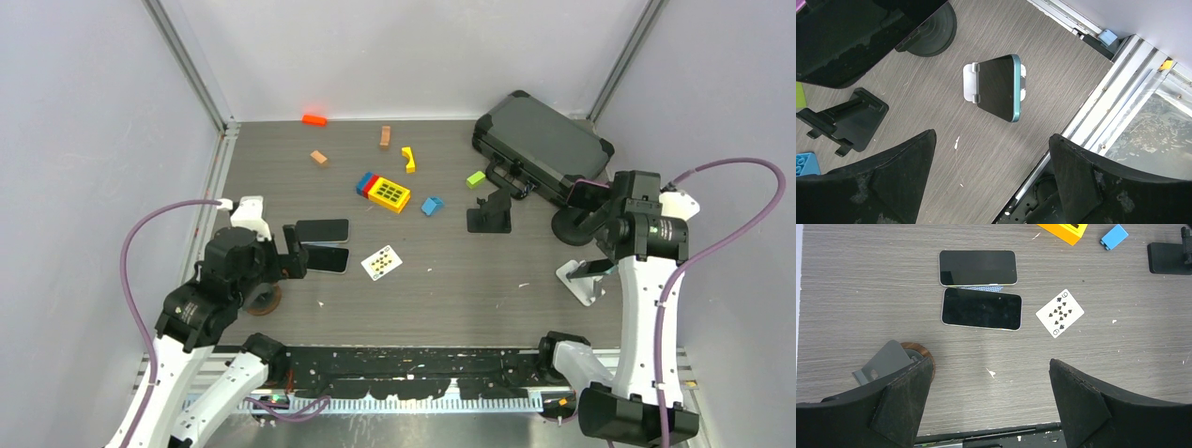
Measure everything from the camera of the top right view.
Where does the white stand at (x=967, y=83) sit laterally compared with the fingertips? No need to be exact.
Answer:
0.05 metres left, more or less.
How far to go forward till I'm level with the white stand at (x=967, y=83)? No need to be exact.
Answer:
About 0.19 metres along the axis.
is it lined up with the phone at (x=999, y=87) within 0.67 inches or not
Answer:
nope
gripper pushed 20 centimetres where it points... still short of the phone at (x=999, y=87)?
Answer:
nope
